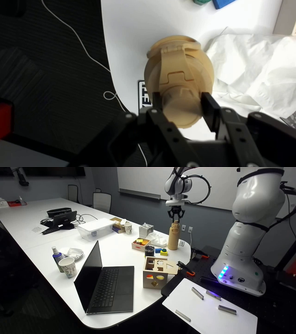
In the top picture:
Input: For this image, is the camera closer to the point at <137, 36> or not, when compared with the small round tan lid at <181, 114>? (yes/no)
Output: no
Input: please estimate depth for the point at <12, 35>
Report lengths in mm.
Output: about 1250 mm
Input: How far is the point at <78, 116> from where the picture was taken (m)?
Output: about 1.436 m
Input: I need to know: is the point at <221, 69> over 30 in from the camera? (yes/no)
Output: no
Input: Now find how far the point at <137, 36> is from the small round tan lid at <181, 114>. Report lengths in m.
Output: about 0.279 m
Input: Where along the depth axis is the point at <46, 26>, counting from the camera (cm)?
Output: about 119.3 cm
